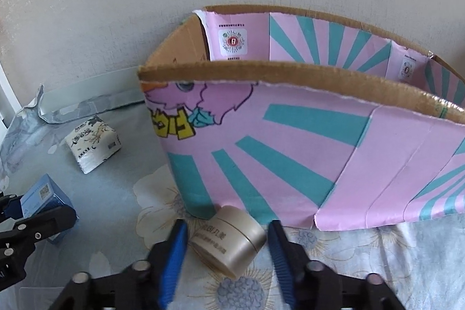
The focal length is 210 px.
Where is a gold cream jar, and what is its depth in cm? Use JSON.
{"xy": [229, 241], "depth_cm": 9.8}
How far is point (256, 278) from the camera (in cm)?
11.8
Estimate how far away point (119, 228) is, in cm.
14.3
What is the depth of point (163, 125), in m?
0.08
